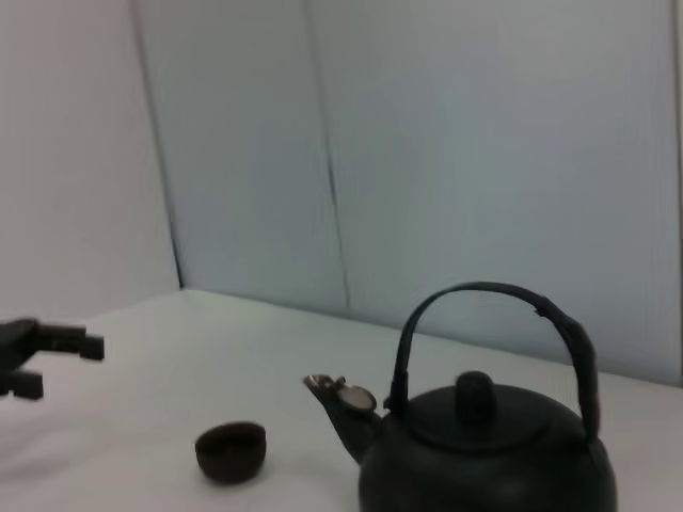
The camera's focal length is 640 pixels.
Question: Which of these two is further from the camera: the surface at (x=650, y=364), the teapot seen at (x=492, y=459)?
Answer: the surface at (x=650, y=364)

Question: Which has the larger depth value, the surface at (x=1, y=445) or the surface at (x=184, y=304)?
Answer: the surface at (x=184, y=304)

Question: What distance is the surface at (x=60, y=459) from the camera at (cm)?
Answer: about 54 cm

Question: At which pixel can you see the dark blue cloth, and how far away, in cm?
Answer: This photo doesn't show any dark blue cloth.

